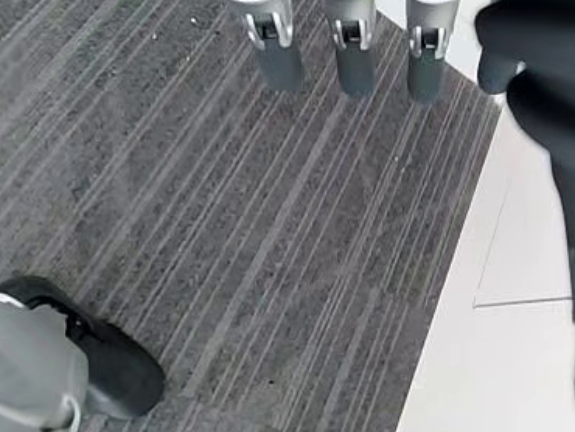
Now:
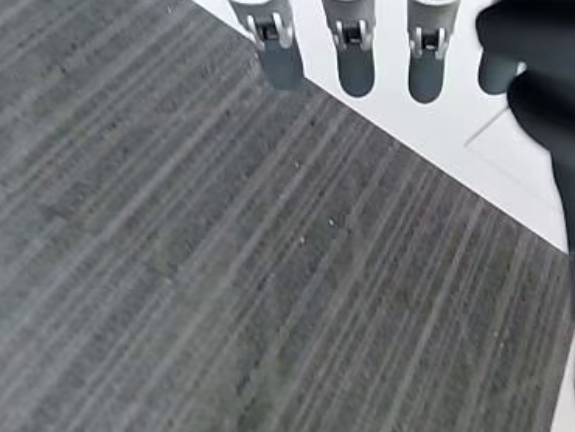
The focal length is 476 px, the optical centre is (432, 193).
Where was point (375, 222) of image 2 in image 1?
hidden
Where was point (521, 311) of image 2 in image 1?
[427, 139]
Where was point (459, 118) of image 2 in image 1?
out of view
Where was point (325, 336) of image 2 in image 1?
[188, 145]
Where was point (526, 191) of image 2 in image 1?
hidden
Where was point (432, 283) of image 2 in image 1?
[323, 101]
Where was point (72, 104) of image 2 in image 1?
out of view
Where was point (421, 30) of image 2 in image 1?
on the gripper
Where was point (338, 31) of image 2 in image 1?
on the gripper
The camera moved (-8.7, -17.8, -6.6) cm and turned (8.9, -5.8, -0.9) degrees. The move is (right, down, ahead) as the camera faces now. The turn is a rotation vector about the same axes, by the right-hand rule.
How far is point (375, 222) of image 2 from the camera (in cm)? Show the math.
Match in image 1: hidden, so can't triangulate
Depth by eye ≈ 79.8 cm
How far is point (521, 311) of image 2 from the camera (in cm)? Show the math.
Match in image 1: (427, 139)
Lens distortion: small
With the camera's turn undone = (427, 139) rotated by (-8.9, 5.8, 0.9) degrees = (476, 213)
Shift in y = 213 - 311 = -98 px
Pixels from centre = 213 - 193 = 20 px
Depth = (focal length × move down - pixels from centre × move ahead) / shift = (476 × (-17.8) - 20 × (-6.6)) / (-98) = (-8472.8 - (-132)) / (-98) = -8340.8 / (-98) = 85.1 cm
